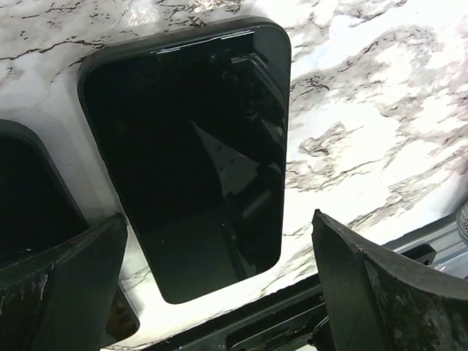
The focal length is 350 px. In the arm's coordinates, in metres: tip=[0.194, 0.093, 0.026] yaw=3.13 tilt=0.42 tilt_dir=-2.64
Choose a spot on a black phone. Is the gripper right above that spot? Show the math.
Black phone: pixel (185, 107)
Spot straight below the gripper: (209, 206)
Gap right in the picture ≈ -0.008 m
Gap up in the picture ≈ 0.052 m
Picture right, in the arm's axes = (cos(yaw), sin(yaw)) = (cos(3.13), sin(3.13)) = (-1.000, 0.012)
Picture up, in the arm's axes = (-sin(yaw), cos(yaw)) = (-0.012, -1.000)
Move = gap right × picture right + gap up × picture up = -0.008 × (-1.000, 0.012) + 0.052 × (-0.012, -1.000) = (0.007, -0.052) m
New position = tip + move = (0.194, 0.093) + (0.007, -0.052) = (0.201, 0.041) m
Length of the move = √(0.007² + (-0.052)²) = 0.052 m
Lined up (within 0.02 m)? 0.052 ≥ 0.02, so no
